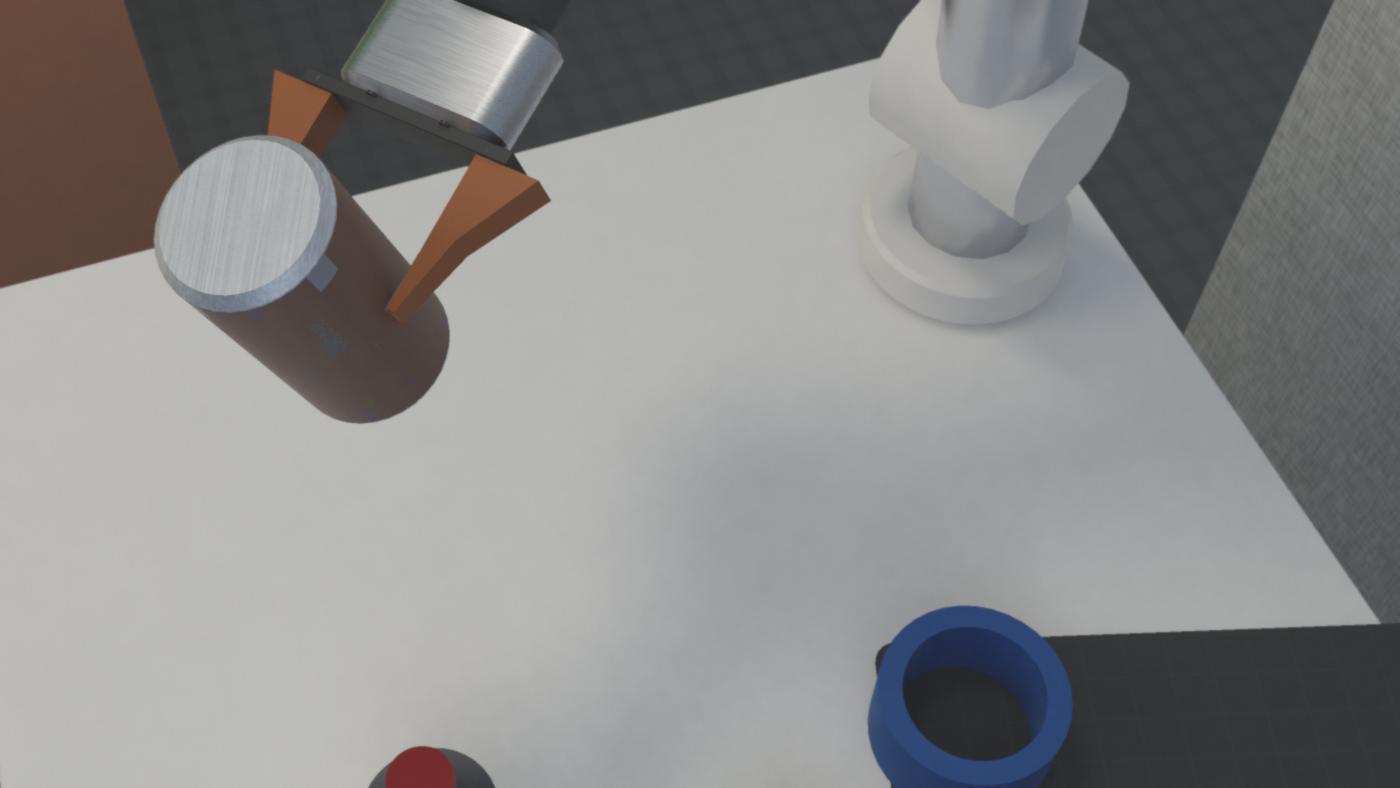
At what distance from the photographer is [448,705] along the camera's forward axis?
90.5cm

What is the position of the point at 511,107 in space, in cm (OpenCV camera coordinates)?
(-7.0, -10.6, 61.6)

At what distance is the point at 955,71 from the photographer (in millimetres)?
936

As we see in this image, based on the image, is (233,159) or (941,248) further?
(941,248)

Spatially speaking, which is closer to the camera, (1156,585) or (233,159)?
(233,159)

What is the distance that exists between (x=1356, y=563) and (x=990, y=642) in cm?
83.1

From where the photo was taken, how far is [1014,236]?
1.04 metres

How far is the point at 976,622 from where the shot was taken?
2.916ft

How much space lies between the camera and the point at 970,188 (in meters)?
1.00

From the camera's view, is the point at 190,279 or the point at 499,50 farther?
the point at 499,50

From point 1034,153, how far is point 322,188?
491mm

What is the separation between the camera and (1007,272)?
1.05 m

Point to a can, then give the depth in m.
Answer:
(299, 278), 0.550 m

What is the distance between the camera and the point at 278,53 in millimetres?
2350

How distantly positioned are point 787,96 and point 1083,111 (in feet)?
0.94

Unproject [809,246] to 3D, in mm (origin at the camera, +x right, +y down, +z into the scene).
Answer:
(72, -98, 1099)

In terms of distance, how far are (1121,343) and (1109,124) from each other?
14.8 centimetres

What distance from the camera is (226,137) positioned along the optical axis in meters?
2.25
